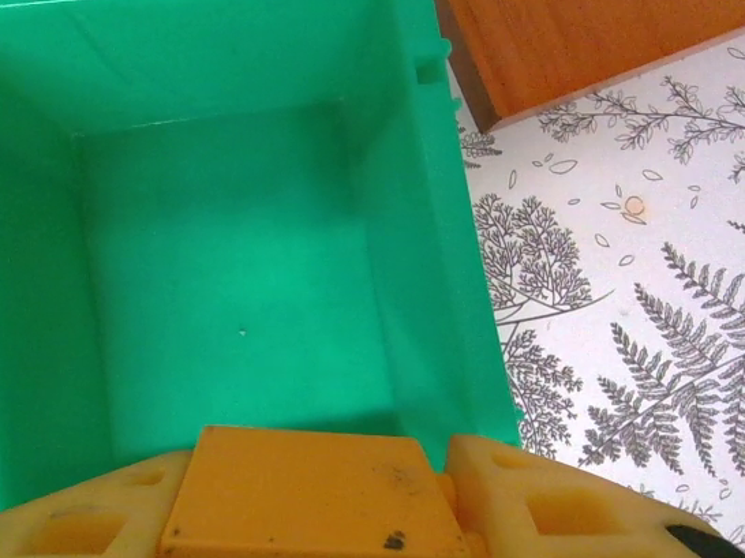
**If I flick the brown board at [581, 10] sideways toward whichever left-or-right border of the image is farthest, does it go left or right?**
left

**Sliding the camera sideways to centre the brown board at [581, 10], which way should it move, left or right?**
right

